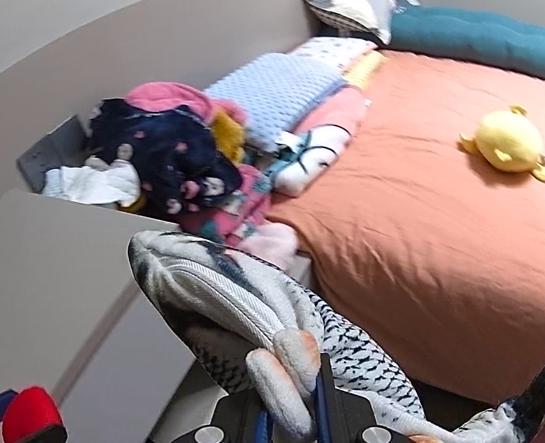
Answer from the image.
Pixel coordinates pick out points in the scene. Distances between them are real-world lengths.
(1) How far is it from point (242, 106) over to point (277, 4)? A rough figure will do.
Solution: 77 cm.
(2) How far is it from point (188, 287) over to point (312, 61)? A rough figure will do.
Solution: 104 cm.
(3) How far is it from point (397, 428) over to point (88, 224)? A rough figure will do.
Solution: 42 cm.
